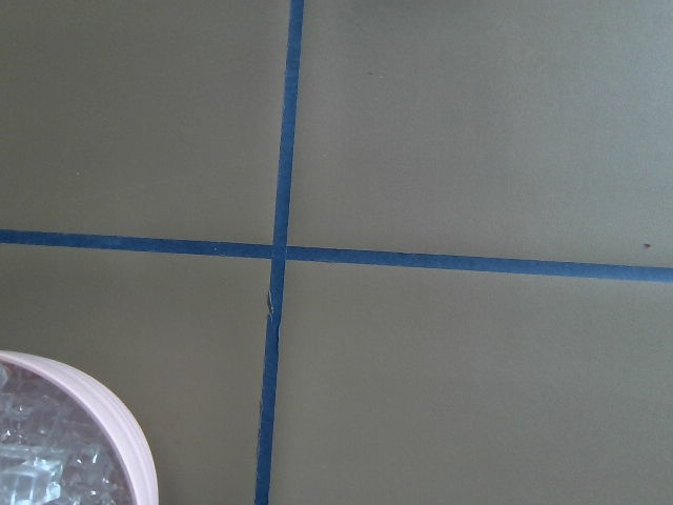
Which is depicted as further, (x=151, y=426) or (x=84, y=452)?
(x=151, y=426)

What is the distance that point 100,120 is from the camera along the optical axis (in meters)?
0.360

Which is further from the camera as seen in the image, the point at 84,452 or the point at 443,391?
the point at 443,391

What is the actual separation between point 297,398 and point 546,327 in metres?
0.183

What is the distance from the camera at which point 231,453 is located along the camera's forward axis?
0.344 metres

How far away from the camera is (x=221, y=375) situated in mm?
348

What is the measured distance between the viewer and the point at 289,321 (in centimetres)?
34.8

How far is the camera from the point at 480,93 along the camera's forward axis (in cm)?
35.3

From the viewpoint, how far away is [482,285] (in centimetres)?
34.6

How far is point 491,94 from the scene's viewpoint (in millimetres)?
353

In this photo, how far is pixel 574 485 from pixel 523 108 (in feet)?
0.880

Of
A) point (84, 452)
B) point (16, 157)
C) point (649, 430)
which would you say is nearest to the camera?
point (84, 452)

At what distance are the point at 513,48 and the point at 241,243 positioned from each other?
0.244 meters

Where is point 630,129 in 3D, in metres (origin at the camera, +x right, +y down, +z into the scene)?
(0.210, -0.087, 0.349)

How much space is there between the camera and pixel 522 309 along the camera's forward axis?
345 mm

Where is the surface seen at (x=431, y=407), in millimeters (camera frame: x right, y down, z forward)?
(66, 111, 343)

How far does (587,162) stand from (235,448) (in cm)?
32.4

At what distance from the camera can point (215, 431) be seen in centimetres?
34.5

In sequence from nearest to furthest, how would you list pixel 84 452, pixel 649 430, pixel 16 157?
pixel 84 452 → pixel 649 430 → pixel 16 157

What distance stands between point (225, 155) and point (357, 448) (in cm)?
23.1

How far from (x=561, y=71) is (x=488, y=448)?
0.903 feet

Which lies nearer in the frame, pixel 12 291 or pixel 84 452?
pixel 84 452

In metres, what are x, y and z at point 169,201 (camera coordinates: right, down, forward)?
(-0.123, -0.036, 0.355)
